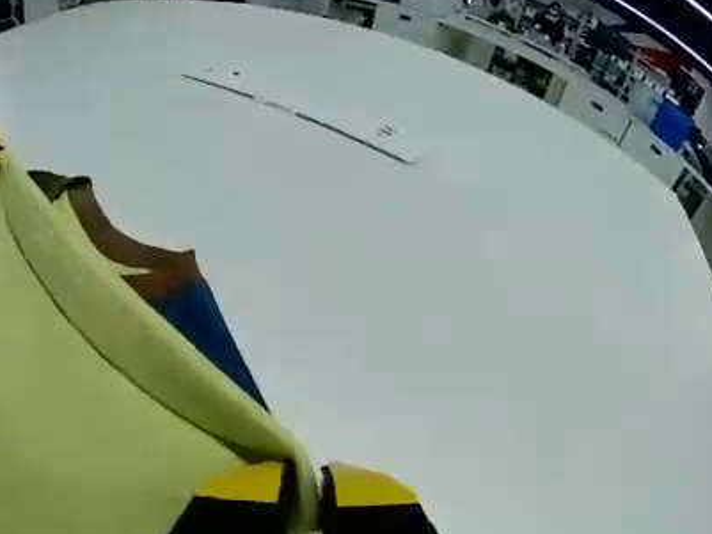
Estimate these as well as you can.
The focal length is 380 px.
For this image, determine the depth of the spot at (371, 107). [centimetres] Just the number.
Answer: 37.4
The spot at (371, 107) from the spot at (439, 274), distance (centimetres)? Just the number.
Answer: 23.8
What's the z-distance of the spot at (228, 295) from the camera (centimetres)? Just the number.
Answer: 17.0
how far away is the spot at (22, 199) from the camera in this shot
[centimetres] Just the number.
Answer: 15.4
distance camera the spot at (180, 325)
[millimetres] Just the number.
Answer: 145
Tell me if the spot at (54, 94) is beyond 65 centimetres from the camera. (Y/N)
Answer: N.
